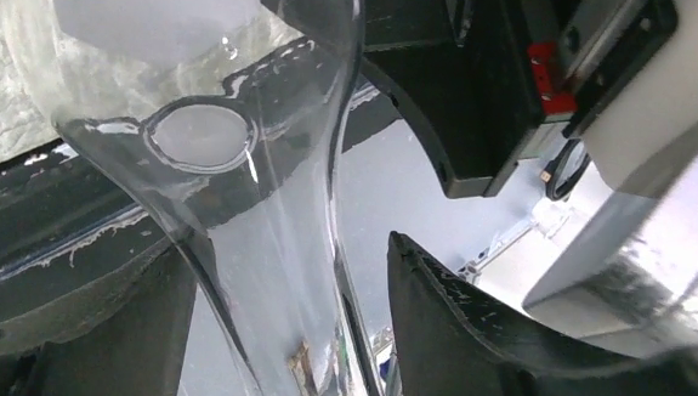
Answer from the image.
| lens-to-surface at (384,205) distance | 21 in |
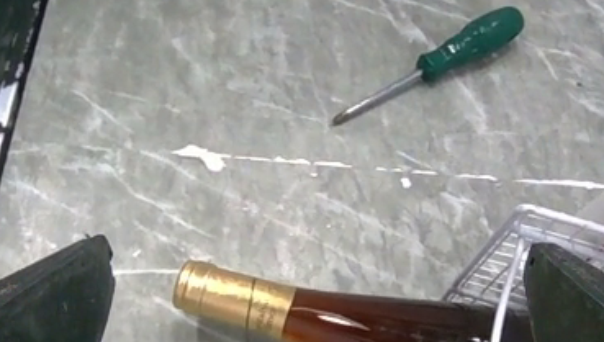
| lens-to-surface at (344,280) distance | 17 in |
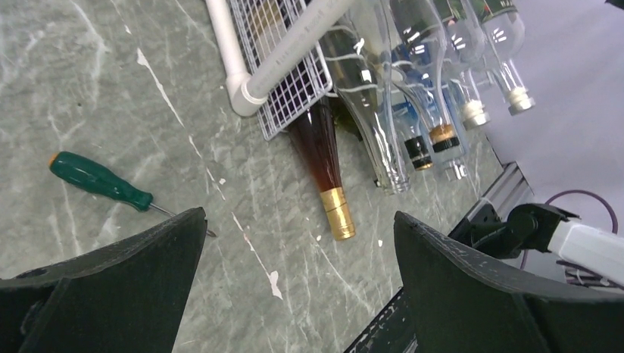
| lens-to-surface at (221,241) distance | 14 in |
